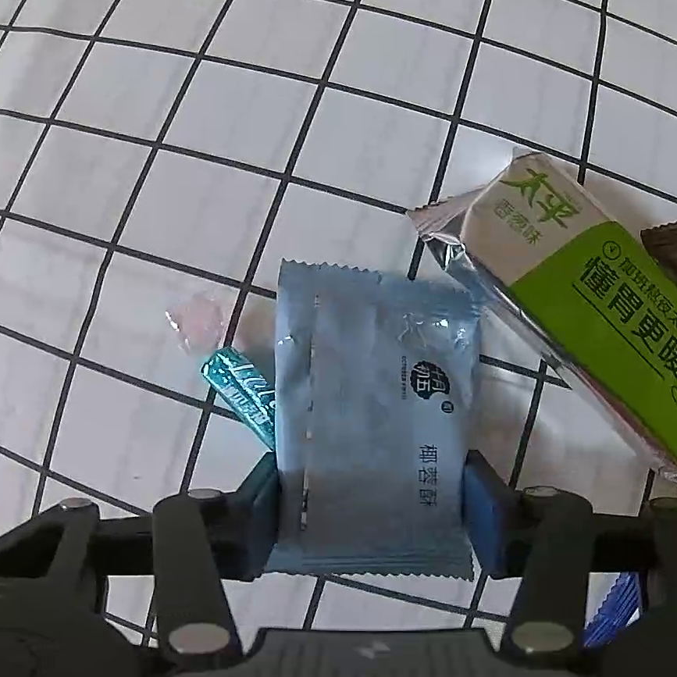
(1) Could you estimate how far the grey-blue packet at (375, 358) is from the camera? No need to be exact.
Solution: 14 cm
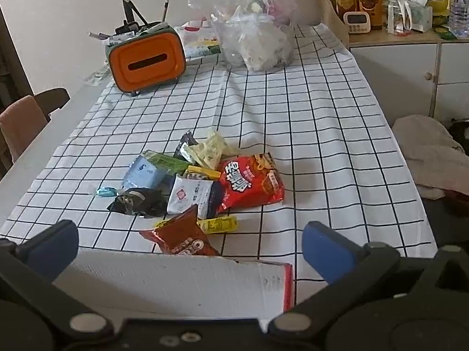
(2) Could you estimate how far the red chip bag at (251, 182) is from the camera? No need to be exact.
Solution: 48 cm
